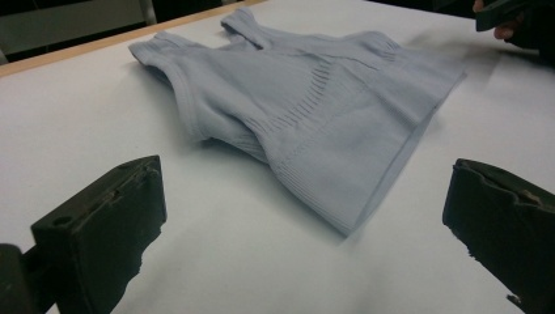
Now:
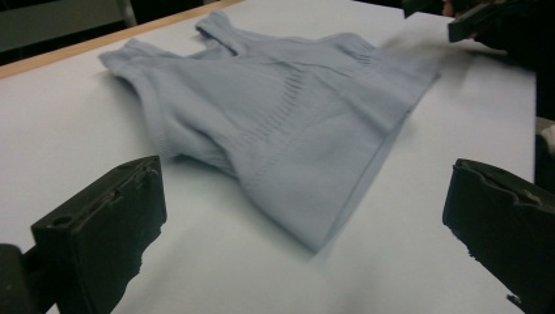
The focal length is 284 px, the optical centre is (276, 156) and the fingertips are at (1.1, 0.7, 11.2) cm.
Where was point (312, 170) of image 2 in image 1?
[341, 157]
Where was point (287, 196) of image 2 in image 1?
[317, 181]
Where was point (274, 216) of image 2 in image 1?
[304, 199]
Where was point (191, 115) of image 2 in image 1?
[222, 100]
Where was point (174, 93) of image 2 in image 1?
[205, 80]
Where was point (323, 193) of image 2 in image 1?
[352, 180]
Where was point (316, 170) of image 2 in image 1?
[345, 158]
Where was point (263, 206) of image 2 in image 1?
[293, 188]
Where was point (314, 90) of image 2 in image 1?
[343, 82]
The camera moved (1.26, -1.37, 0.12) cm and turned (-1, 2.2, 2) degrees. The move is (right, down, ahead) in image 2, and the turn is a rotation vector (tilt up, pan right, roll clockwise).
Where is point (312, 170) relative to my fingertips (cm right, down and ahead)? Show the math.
In image 1: (341, 157)
Lens distortion: small
Without the rotation = (341, 157) rotated by (1, -2.2, -2) degrees = (330, 150)
Parallax in y = 150 - 170 = -20 px
Pixels from centre = 150 - 156 = -6 px
Depth = (focal length × move down - pixels from centre × move ahead) / parallax = (284 × (-1.37) - (-6) × 0.12) / (-20) = (-389.08 - (-0.72)) / (-20) = -388.36 / (-20) = 19.4 cm
Right of the camera = (x - centre x) × depth / focal length = (312 - 276) × 19.4 / 284 = 2.5 cm
Down from the camera = (y - centre y) × depth / focal length = (170 - 156) × 19.4 / 284 = 1.0 cm
From the fingertips = (right, down, depth) - fingertips = (2.5, 1.0, 19.4) - (1.1, 0.7, 11.2) = (1.4, 0.3, 8.2) cm
Would the fingertips close on that exact spot? no
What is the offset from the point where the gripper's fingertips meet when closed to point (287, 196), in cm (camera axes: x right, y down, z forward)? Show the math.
In image 1: (317, 181)
Lens distortion: small
Without the rotation = (317, 181) rotated by (1, -2.2, -2) degrees = (307, 175)
Parallax in y = 175 - 196 = -21 px
Pixels from centre = 175 - 156 = 19 px
Depth = (focal length × move down - pixels from centre × move ahead) / parallax = (284 × (-1.37) - 19 × 0.12) / (-21) = (-389.08 - 2.28) / (-21) = -391.36 / (-21) = 18.6 cm
Right of the camera = (x - centre x) × depth / focal length = (287 - 276) × 18.6 / 284 = 0.7 cm
Down from the camera = (y - centre y) × depth / focal length = (196 - 156) × 18.6 / 284 = 2.6 cm
From the fingertips = (right, down, depth) - fingertips = (0.7, 2.6, 18.6) - (1.1, 0.7, 11.2) = (-0.4, 1.9, 7.4) cm
Would the fingertips close on that exact spot? no
